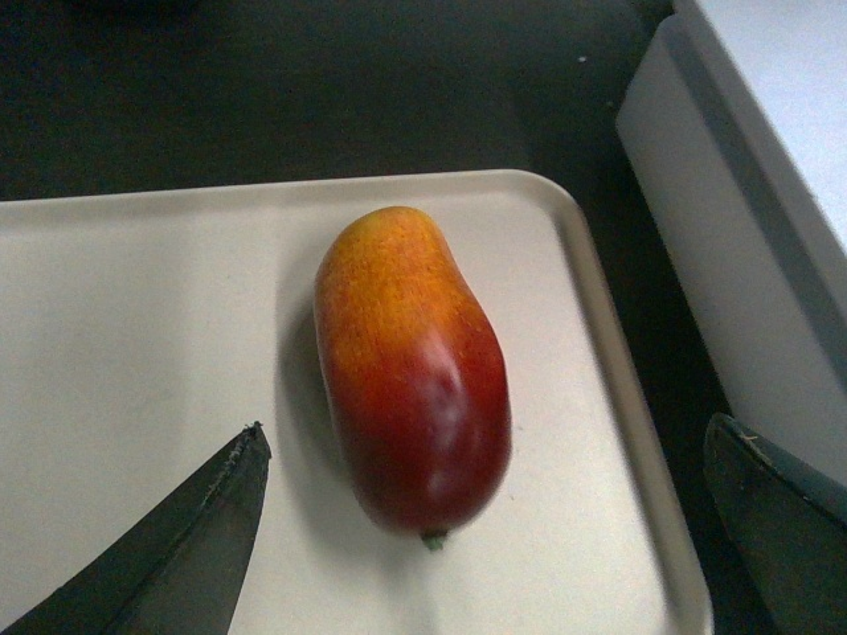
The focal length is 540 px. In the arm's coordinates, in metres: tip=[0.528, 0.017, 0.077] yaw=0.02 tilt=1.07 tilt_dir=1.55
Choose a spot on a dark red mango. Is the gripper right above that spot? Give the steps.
Dark red mango: at (412, 372)
Where the gripper would land: (460, 514)
Error right in the picture ≈ -0.013 m
Error up in the picture ≈ 0.036 m
Picture right, in the arm's axes = (cos(yaw), sin(yaw)) = (cos(0.02), sin(0.02)) = (1.000, 0.020)
Picture up, in the arm's axes = (-sin(yaw), cos(yaw)) = (-0.020, 1.000)
Move = error right × picture right + error up × picture up = -0.013 × (1.000, 0.020) + 0.036 × (-0.020, 1.000) = (-0.014, 0.036) m
Goal = tip + move = (0.528, 0.017) + (-0.014, 0.036) = (0.514, 0.053) m
Length of the move = √((-0.014)² + 0.036²) = 0.039 m
Lined up (within 0.02 m)? 0.039 ≥ 0.02, so no
